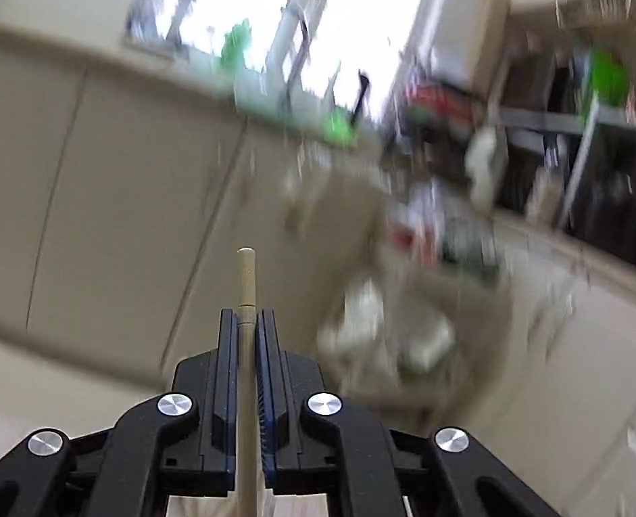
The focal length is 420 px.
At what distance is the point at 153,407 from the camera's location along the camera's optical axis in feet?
0.260

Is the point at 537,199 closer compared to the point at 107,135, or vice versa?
the point at 107,135

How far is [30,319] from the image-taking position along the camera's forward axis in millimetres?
875

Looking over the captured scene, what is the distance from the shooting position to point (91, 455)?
0.069m

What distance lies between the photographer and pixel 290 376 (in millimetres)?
100

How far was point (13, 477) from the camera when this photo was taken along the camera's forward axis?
2.01 inches

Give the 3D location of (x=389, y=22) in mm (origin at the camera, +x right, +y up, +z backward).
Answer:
(344, 979, -1557)

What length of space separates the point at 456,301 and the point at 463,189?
0.357 meters

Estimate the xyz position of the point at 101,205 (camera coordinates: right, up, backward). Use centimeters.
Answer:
(-48.1, 11.4, -83.5)

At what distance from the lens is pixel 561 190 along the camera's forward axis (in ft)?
3.525

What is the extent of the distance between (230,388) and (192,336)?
97.8cm

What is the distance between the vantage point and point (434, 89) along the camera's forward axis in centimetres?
128.3

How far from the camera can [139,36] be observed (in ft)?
3.924

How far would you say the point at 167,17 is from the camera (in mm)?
1250

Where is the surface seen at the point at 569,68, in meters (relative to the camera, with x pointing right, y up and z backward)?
(0.942, 0.629, -1.187)

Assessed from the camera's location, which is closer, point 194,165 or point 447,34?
point 194,165

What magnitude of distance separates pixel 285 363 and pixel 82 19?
4.940ft

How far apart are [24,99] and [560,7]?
1.812 metres

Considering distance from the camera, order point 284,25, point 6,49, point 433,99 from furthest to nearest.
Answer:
point 284,25 → point 433,99 → point 6,49

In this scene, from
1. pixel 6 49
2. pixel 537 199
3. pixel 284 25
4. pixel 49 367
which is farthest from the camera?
pixel 284 25

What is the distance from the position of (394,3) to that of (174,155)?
128.9cm

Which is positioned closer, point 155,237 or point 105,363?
point 155,237

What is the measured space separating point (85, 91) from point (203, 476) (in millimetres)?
913
